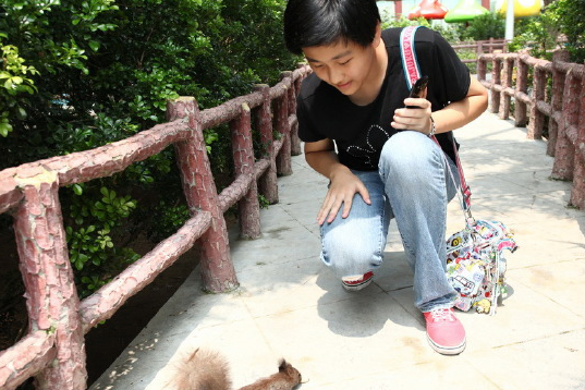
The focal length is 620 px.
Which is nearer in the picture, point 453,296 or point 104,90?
point 453,296

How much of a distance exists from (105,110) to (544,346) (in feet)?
6.93

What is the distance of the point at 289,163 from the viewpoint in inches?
232

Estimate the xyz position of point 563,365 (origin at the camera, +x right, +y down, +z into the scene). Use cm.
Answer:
(91, 57, 206)

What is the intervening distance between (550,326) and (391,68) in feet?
3.79

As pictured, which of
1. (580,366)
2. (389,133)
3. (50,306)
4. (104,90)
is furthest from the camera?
(104,90)

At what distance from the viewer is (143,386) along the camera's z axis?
2.17 meters

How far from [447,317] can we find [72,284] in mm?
1315

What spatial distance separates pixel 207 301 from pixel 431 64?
4.71ft

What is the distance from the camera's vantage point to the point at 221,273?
2.93 metres

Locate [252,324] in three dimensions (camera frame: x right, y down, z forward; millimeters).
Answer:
(-167, 536, 2562)

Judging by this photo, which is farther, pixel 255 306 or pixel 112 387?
pixel 255 306

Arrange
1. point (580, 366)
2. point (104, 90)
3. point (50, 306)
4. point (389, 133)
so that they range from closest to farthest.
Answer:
point (50, 306) → point (580, 366) → point (389, 133) → point (104, 90)

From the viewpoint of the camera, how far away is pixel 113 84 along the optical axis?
290cm

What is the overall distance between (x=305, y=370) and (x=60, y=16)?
1.54m

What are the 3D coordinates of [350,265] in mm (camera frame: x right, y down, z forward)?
(218, 265, 2324)

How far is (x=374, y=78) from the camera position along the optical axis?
2.38m

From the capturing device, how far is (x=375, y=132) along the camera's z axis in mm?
2442

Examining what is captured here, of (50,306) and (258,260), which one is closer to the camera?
(50,306)

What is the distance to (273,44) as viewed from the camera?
5632mm

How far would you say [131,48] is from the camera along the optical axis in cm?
303

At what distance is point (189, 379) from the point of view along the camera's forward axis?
1806 mm

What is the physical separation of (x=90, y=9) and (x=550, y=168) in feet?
13.8
